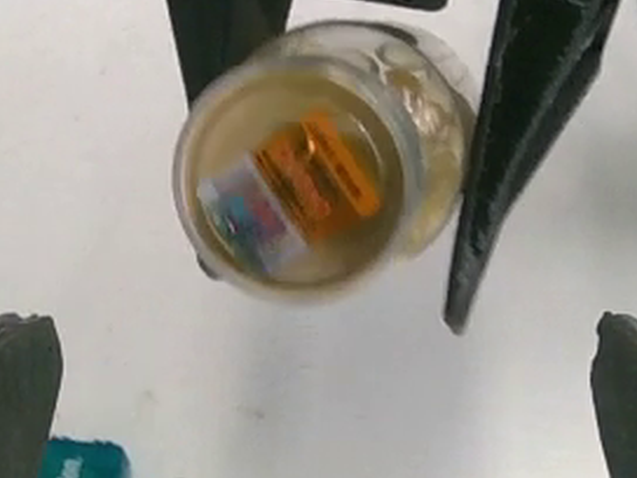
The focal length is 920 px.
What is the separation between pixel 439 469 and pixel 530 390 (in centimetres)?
5.4

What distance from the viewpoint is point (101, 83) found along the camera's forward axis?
50.5cm

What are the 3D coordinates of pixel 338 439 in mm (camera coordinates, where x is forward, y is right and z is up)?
(387, 8, -84)

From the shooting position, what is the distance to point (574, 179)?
0.458m

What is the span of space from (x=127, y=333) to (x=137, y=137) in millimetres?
116

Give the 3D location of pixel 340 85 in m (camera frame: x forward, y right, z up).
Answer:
(0.142, 0.003, 0.024)

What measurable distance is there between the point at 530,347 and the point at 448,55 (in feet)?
0.749

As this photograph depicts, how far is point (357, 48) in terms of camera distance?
0.166 meters

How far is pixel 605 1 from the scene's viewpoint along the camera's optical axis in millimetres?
165

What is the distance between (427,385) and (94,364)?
0.484ft

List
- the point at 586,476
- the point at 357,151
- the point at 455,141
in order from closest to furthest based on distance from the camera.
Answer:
the point at 357,151 → the point at 455,141 → the point at 586,476

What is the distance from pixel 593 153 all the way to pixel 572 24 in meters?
0.317

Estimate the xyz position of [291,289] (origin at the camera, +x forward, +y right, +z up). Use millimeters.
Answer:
(150, -4, -8)

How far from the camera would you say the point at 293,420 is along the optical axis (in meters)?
0.393

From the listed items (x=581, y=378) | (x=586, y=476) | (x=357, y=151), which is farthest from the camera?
(x=581, y=378)

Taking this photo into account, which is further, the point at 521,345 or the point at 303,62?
the point at 521,345

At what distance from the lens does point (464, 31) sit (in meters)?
0.516

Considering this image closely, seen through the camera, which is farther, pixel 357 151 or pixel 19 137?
pixel 19 137

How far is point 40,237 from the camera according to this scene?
450 mm

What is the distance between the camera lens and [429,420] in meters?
0.391

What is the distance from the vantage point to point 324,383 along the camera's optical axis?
402 millimetres

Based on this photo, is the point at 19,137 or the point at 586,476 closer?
the point at 586,476

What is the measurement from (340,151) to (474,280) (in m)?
0.061
